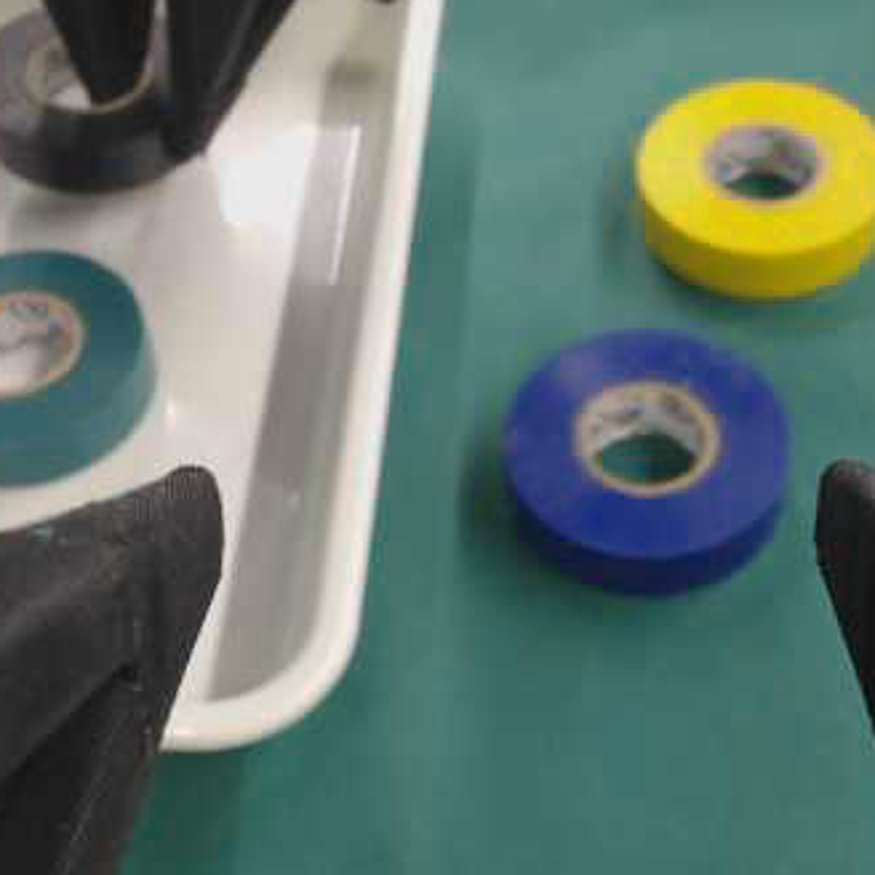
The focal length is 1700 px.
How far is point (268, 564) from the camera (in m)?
0.443
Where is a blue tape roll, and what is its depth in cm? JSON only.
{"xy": [673, 534], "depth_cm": 42.3}
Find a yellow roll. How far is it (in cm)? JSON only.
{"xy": [764, 177], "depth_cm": 52.3}
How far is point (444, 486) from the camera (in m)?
0.458
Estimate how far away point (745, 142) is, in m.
0.516
